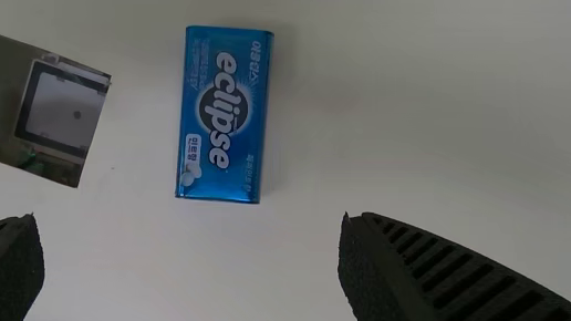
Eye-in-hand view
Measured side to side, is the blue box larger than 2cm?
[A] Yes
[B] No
A
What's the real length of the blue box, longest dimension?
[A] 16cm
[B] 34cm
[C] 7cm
C
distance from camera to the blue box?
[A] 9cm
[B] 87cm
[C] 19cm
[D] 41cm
C
